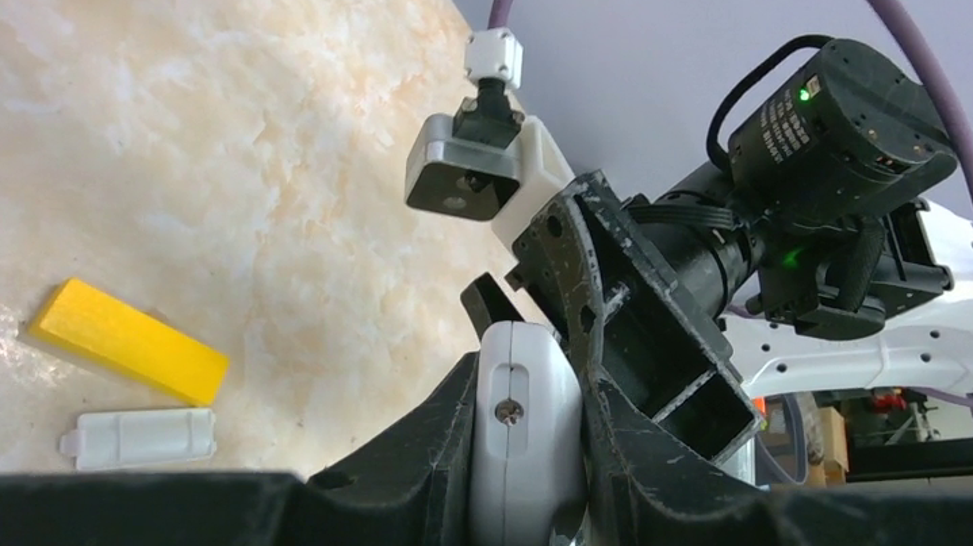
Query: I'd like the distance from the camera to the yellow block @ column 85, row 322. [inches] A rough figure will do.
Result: The depth is 9 inches.
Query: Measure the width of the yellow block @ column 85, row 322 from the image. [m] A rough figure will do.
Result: 0.03 metres or so.
